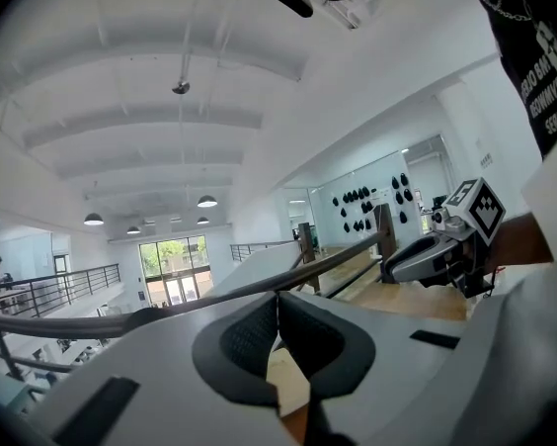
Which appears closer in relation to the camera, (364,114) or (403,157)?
(364,114)

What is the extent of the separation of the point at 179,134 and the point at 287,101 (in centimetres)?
243.8

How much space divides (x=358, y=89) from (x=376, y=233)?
1611mm

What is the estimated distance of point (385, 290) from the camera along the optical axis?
2.494ft

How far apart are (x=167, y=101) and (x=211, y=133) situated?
1.273 meters

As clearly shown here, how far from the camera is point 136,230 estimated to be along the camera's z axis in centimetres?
438.5

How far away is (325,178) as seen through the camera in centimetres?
381.2

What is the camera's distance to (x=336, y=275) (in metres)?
3.201

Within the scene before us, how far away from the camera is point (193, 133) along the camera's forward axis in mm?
2784

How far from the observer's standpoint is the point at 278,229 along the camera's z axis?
11.788ft

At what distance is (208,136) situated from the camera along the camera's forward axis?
306.1cm

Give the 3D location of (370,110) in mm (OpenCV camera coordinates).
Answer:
(996, -1198, 1218)

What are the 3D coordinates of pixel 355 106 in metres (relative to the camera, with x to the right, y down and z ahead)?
(0.889, -1.336, 1.343)

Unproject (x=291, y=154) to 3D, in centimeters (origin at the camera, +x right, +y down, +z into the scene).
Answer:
(23.5, -118.5, 244.5)

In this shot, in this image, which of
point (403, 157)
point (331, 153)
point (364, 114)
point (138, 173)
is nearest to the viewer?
point (364, 114)

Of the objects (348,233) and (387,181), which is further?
(348,233)

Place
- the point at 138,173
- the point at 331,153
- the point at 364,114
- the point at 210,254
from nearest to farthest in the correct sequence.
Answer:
the point at 364,114 → the point at 331,153 → the point at 138,173 → the point at 210,254

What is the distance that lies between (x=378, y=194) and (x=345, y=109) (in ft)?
7.222

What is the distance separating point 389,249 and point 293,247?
1494 millimetres

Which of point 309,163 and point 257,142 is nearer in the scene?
point 309,163

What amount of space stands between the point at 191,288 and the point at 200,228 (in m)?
2.476

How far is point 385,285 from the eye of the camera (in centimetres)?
82.3

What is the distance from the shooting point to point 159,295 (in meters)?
4.994
